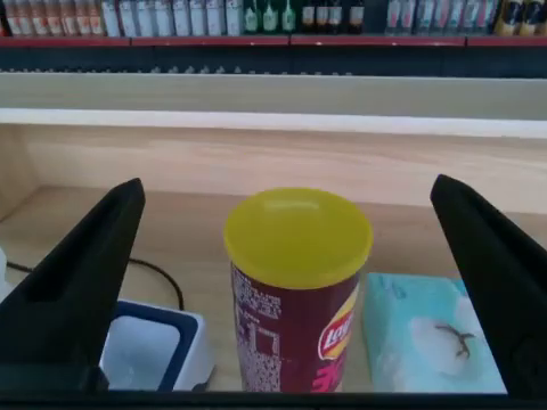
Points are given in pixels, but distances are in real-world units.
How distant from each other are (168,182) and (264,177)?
153mm

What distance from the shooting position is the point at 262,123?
0.375 m

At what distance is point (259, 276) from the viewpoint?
0.154m

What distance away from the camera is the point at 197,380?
0.291 m

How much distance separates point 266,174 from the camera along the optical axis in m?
0.548

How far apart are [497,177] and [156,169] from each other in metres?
0.492

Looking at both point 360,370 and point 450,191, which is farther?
point 360,370

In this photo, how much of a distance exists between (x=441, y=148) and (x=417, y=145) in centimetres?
3.2

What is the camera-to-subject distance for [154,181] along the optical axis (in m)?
0.572

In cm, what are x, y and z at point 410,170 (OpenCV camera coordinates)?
(19.2, -4.8, 52.3)

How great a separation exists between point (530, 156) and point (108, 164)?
605mm

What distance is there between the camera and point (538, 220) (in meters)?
0.536

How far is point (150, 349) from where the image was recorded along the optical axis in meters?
0.265

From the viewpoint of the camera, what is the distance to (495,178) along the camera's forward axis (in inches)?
20.38

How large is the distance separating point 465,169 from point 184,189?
410mm

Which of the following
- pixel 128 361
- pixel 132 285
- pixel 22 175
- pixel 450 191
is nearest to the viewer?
pixel 450 191

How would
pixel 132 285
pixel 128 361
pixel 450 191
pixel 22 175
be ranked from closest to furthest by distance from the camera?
pixel 450 191 < pixel 128 361 < pixel 132 285 < pixel 22 175

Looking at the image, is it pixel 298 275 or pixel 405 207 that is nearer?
pixel 298 275

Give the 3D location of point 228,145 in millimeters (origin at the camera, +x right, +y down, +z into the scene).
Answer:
(-65, -85, 530)

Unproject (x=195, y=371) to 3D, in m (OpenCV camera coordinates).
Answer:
(-0.061, 0.130, 0.282)

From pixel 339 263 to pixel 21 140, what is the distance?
594mm

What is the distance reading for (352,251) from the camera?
6.24 inches

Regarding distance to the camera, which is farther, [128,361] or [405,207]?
[405,207]
